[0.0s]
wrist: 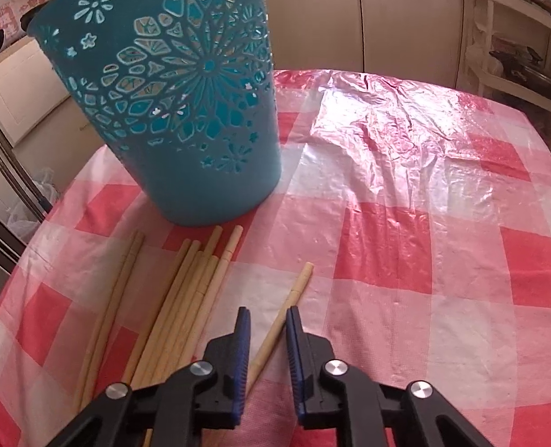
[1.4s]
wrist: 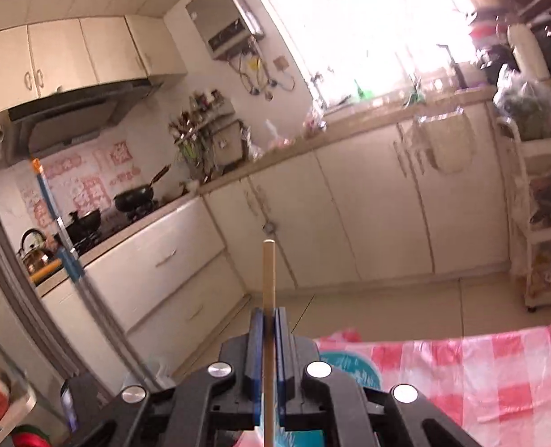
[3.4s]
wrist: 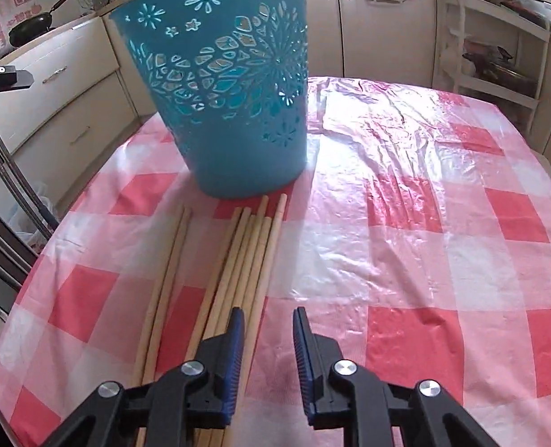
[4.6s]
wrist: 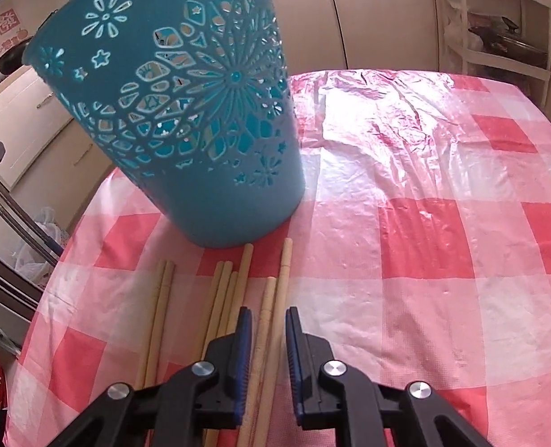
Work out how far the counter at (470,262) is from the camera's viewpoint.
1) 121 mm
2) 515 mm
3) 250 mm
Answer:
1
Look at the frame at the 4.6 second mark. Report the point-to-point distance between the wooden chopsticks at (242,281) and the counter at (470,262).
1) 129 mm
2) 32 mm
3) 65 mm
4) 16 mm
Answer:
1
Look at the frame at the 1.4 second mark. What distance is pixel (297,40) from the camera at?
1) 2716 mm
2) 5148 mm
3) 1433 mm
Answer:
3
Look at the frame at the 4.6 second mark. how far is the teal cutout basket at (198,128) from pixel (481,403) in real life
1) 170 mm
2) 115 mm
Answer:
1
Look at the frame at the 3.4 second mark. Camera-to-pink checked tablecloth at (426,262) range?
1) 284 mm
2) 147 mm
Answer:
2
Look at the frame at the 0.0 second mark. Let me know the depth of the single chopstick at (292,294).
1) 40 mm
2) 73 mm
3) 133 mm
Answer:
3
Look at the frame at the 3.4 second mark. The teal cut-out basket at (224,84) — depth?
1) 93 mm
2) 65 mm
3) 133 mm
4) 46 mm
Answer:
3
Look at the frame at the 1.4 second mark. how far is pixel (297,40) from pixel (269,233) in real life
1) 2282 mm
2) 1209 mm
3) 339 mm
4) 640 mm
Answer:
2
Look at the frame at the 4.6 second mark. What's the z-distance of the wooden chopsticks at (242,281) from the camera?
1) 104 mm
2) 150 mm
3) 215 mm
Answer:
2
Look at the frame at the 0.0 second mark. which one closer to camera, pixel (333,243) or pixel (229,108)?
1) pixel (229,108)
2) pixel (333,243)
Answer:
1
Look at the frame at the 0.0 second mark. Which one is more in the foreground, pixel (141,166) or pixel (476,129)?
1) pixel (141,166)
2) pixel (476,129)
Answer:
1
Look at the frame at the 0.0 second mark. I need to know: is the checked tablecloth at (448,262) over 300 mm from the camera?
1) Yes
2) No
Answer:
2
